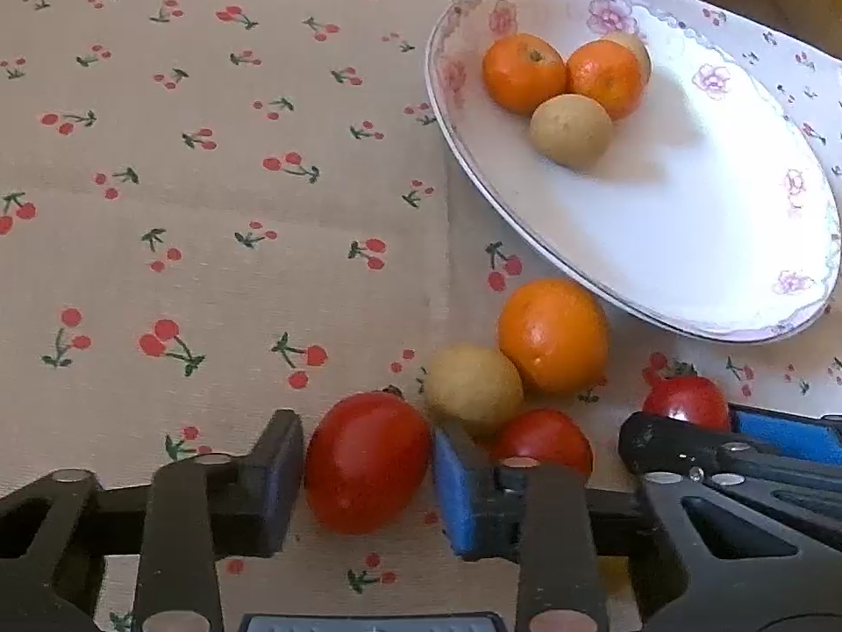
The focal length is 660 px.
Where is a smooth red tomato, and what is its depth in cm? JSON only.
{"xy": [367, 461], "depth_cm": 13.7}
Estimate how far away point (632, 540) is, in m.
0.088
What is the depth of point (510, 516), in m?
0.096
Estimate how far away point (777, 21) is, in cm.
93.9
